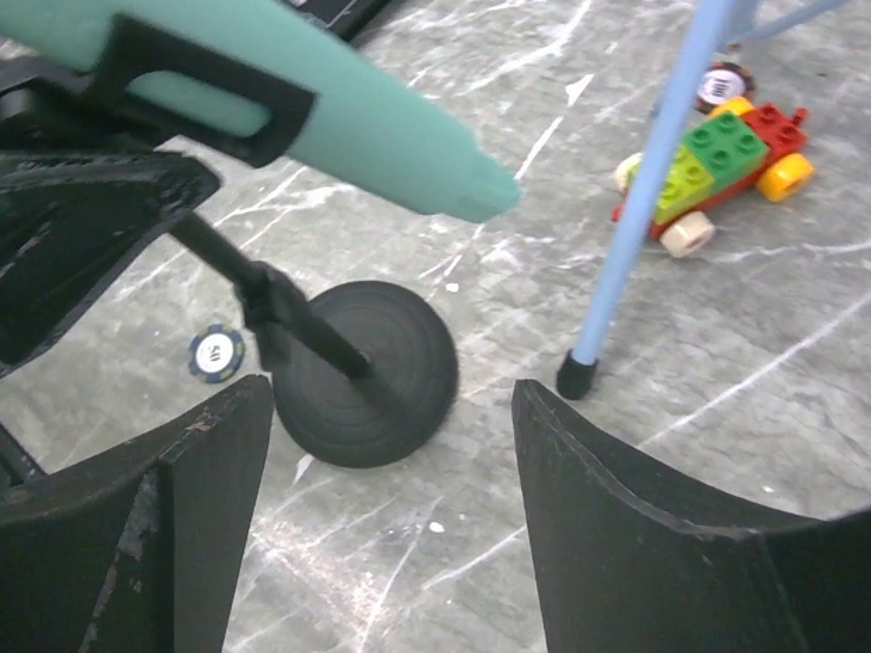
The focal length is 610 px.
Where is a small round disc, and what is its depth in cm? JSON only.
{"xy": [357, 434], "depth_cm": 35.1}
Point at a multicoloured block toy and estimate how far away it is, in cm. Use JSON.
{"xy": [736, 150], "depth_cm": 31.9}
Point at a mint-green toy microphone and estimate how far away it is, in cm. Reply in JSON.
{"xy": [381, 139], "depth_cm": 15.7}
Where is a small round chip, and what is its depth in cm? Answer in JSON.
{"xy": [215, 347], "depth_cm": 40.6}
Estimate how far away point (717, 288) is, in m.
0.345
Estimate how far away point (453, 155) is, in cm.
17.5
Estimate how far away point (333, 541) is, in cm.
34.8
